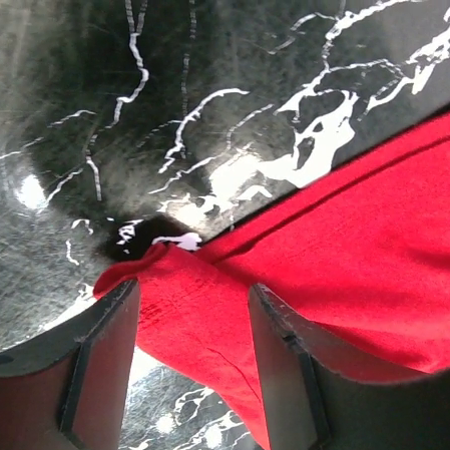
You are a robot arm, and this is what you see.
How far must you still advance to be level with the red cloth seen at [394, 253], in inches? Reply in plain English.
Moving straight along its axis, the tool tip reaches the level of the red cloth seen at [394, 253] after 1.5 in.
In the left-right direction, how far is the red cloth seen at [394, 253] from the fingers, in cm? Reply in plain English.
The lateral move that lines the hand up with the red cloth seen at [394, 253] is 9.6 cm right.
